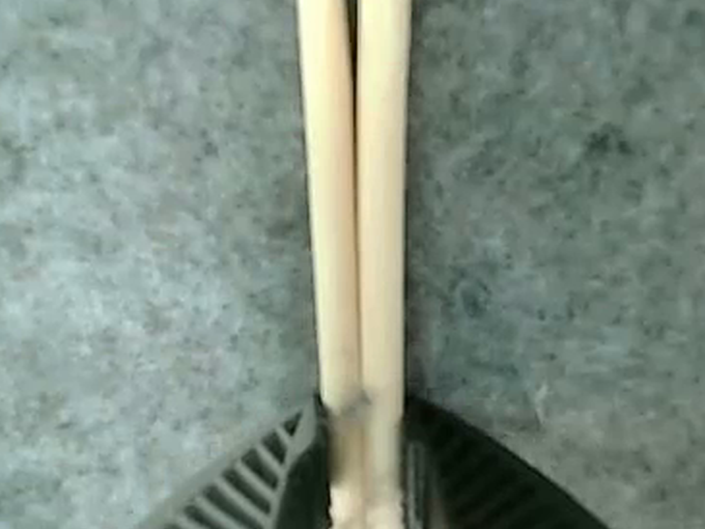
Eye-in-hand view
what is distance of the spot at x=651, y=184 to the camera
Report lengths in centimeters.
About 10 centimeters.
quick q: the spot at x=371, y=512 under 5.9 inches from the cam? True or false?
True.
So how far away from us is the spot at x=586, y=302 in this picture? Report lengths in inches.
About 4 inches.
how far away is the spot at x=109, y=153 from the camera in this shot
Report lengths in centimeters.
About 10 centimeters.
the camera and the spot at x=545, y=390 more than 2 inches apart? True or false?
True.
